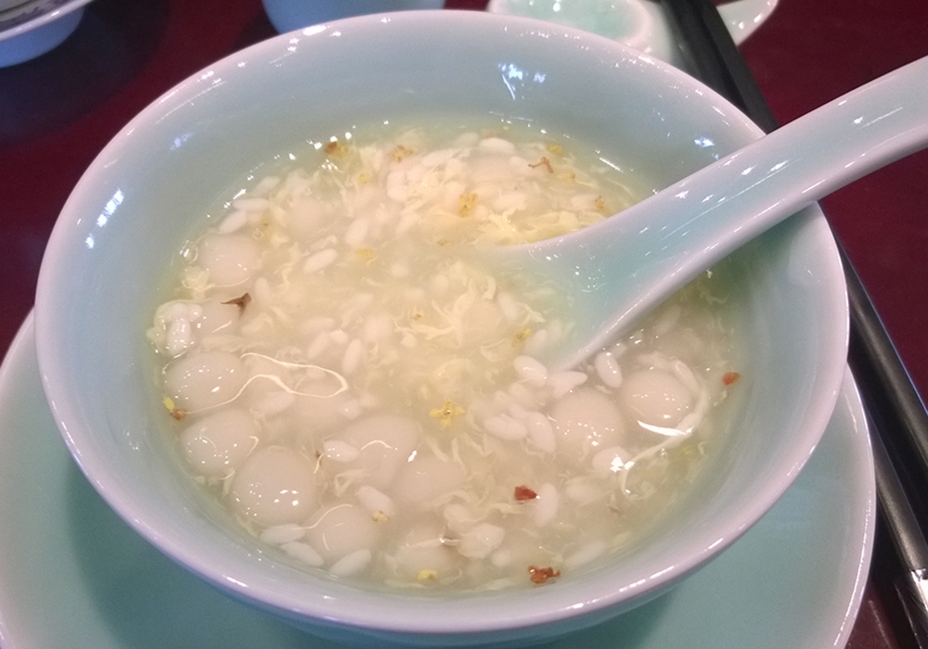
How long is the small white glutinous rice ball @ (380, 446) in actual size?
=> 1.3 cm
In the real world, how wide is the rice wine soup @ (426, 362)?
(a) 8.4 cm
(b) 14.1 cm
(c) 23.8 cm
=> a
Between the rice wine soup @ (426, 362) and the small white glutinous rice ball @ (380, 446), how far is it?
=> 1.6 cm
